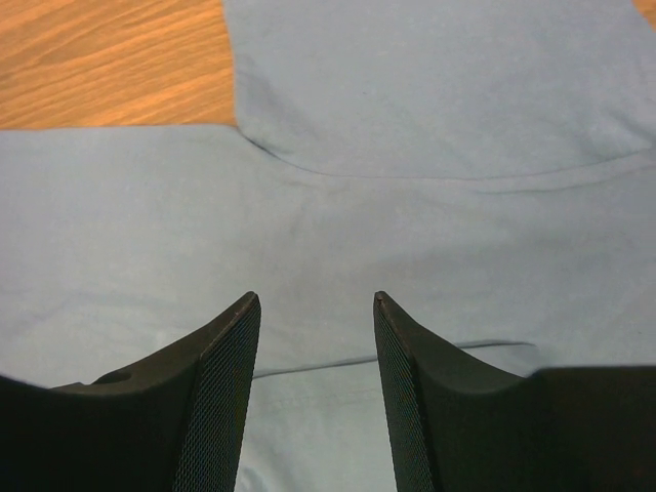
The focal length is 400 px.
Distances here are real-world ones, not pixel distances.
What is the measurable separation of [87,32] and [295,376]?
0.270m

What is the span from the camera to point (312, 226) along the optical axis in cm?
24.3

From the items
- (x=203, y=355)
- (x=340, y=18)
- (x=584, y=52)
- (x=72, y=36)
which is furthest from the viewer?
(x=72, y=36)

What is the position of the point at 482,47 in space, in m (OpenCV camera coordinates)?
(0.081, -0.107, 0.213)

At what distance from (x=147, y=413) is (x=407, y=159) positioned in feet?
0.642

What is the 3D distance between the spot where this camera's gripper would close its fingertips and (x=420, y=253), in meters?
0.100

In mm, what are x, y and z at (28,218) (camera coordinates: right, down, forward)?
(-224, -22, 295)

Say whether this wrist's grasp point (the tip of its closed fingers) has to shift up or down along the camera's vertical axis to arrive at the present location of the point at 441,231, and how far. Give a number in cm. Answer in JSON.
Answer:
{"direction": "up", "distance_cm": 2.9}

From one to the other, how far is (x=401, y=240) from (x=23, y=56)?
29.7 centimetres

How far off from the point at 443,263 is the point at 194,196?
161 millimetres

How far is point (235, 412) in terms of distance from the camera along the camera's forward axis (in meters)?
0.112

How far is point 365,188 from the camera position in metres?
0.234

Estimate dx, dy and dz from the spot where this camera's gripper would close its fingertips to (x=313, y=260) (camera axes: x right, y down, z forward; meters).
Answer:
(-0.005, -0.012, 0.096)

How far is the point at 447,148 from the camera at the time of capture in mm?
221

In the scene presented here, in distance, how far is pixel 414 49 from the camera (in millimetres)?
221

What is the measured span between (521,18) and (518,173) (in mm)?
80

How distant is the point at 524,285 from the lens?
0.711 ft

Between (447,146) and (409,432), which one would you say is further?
(447,146)

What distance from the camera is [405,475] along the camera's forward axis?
0.091m

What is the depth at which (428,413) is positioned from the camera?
0.219 ft

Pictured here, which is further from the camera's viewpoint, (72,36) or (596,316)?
(72,36)

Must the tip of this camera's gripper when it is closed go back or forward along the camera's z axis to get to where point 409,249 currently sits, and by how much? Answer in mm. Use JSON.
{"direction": "forward", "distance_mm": 81}

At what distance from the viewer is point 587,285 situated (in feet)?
0.686

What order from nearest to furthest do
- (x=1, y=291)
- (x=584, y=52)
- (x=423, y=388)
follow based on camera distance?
1. (x=423, y=388)
2. (x=584, y=52)
3. (x=1, y=291)

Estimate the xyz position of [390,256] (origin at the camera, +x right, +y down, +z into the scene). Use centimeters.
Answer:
(3.4, 0.5, 23.3)

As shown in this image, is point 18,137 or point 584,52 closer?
point 584,52

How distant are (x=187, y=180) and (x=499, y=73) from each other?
19.6cm
